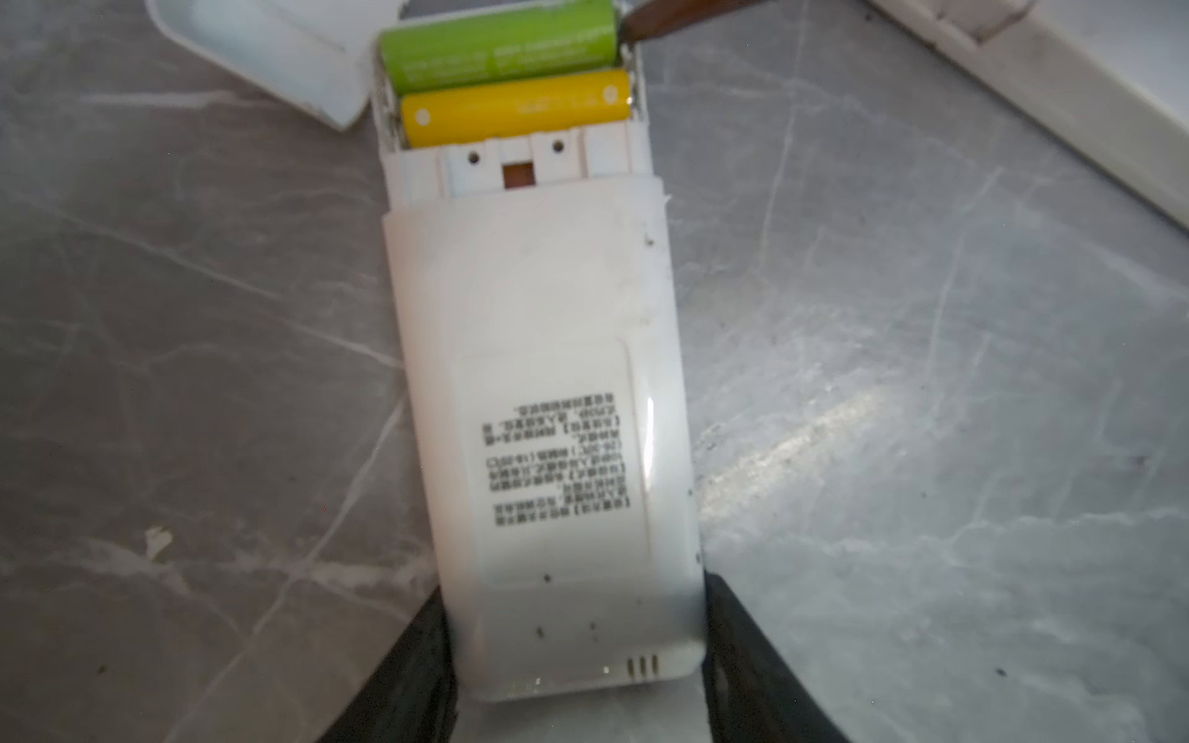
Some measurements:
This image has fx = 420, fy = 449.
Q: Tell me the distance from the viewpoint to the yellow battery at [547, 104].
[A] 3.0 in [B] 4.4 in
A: [A] 3.0 in
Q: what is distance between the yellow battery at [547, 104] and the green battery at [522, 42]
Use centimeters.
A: 1.1 cm
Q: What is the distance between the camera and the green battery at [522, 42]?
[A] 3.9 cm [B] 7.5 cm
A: [B] 7.5 cm
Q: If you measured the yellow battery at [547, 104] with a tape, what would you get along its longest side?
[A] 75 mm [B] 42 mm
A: [B] 42 mm
